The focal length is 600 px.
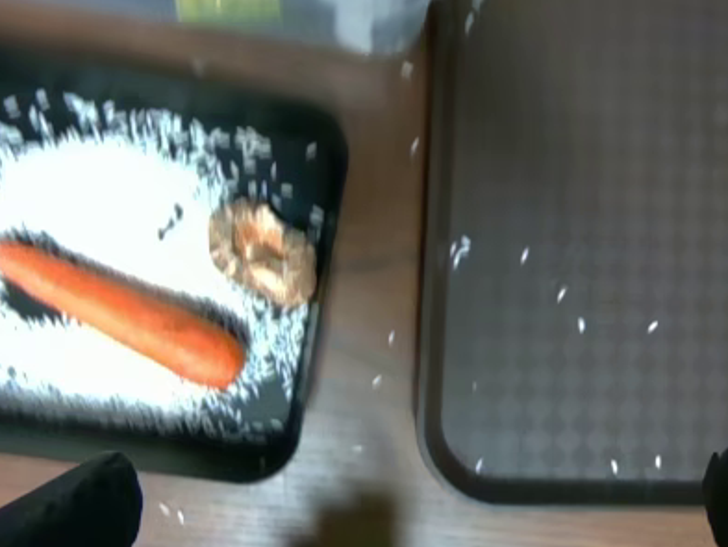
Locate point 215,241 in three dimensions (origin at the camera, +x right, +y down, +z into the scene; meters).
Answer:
(-0.076, -0.016, 0.321)

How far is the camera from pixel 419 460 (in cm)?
32.9

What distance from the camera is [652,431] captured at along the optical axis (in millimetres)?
327

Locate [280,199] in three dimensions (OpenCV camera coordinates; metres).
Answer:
(-0.044, -0.040, 0.331)

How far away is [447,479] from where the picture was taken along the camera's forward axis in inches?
12.51

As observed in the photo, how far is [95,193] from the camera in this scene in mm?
330

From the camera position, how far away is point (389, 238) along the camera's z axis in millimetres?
334

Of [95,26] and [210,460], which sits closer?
[210,460]

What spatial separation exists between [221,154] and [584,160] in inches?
7.96

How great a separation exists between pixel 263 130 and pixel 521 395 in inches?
7.97

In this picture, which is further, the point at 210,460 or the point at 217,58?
the point at 217,58

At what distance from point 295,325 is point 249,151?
0.318ft

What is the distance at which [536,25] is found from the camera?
0.337 meters

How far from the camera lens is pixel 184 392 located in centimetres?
32.5

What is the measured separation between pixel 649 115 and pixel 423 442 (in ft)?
0.744

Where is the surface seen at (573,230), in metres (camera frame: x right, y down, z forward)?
(0.119, -0.024, 0.332)

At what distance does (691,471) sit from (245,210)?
28.8 cm

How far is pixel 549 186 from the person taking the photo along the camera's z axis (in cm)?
33.3

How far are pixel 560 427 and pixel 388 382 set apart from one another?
9.9cm

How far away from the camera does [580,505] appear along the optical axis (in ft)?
1.048
